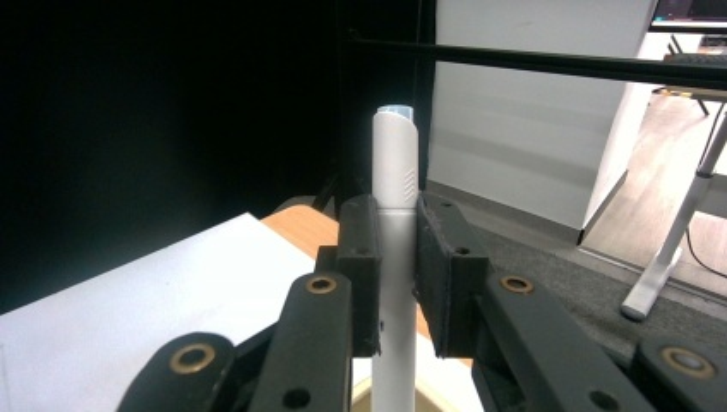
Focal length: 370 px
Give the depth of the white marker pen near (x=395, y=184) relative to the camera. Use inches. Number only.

3.7

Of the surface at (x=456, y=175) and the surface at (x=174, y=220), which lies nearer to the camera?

surface at (x=174, y=220)

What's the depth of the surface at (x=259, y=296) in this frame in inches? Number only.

16.3

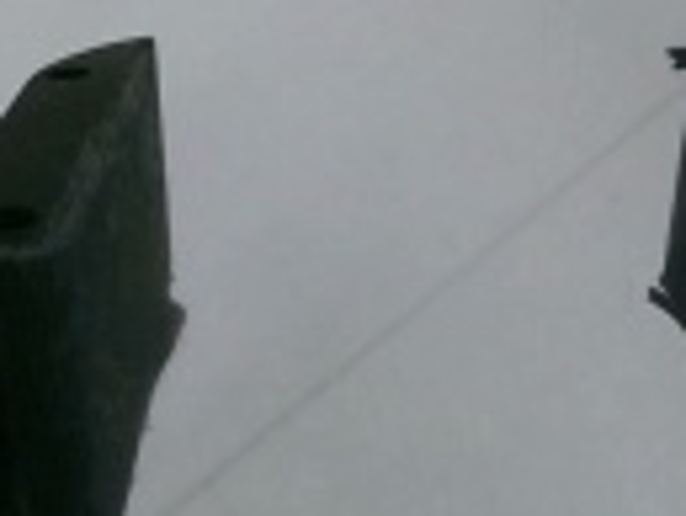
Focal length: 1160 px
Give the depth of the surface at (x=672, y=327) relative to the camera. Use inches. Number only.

8.1

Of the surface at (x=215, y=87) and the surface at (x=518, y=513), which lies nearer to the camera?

surface at (x=518, y=513)

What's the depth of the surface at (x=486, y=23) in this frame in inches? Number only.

9.6

